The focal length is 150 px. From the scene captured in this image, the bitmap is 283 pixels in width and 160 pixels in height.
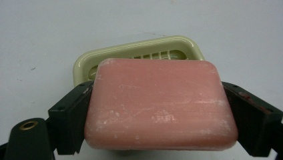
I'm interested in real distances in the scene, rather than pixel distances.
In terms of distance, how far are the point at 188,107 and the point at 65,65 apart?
0.146 m

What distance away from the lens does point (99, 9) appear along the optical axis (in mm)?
206

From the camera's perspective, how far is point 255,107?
65mm

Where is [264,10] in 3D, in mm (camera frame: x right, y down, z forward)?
(192, -110, 226)

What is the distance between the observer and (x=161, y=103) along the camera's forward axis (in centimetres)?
7.2

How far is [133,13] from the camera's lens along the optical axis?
0.676ft

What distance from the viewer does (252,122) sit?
2.61 inches

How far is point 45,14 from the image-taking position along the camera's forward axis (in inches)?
7.70

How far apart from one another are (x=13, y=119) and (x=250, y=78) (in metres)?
0.256

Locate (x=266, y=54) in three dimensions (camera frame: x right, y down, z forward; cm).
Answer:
(16.4, -3.4, 18.8)

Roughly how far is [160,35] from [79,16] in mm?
114

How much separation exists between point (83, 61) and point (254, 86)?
0.189 meters

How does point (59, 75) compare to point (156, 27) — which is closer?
point (59, 75)

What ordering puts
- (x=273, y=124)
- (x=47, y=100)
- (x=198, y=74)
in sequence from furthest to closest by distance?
(x=47, y=100) → (x=198, y=74) → (x=273, y=124)

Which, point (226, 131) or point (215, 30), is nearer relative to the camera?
point (226, 131)

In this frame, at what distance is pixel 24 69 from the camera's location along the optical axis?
0.523 feet

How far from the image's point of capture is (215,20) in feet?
0.689
